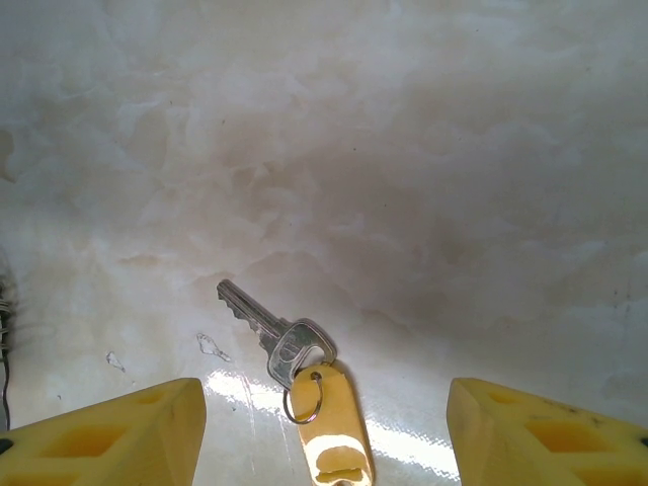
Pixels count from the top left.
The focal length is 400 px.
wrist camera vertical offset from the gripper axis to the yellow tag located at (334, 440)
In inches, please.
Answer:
down: 1.8
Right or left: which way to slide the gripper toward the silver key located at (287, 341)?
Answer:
left
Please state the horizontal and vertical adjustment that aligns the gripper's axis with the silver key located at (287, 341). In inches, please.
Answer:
left: 0.5, down: 0.8
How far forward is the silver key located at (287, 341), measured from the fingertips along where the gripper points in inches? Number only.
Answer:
1.8
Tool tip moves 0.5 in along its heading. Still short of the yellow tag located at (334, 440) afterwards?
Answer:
Yes
